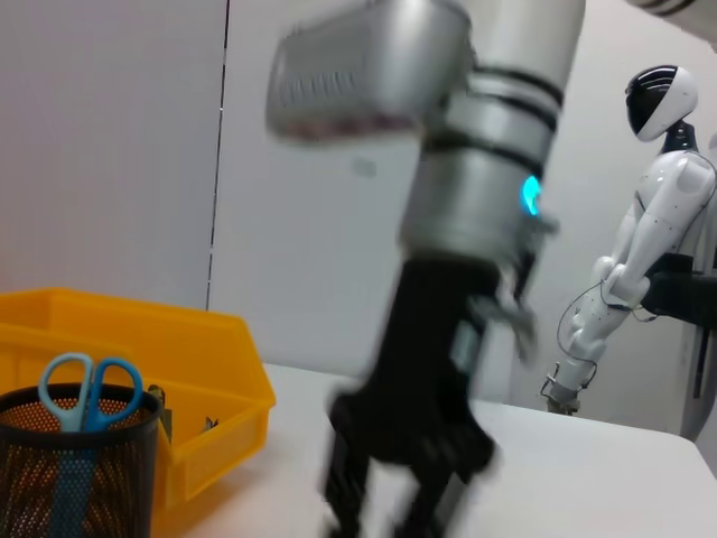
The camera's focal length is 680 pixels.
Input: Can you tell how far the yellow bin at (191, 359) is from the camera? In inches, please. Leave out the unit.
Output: 20.8
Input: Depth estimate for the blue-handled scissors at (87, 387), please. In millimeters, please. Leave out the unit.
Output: 360
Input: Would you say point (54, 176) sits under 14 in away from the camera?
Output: Nope
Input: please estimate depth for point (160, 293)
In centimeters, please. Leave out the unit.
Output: 80.8
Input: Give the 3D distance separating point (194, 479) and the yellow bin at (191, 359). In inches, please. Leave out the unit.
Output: 5.2
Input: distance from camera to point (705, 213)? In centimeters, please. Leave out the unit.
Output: 183.9
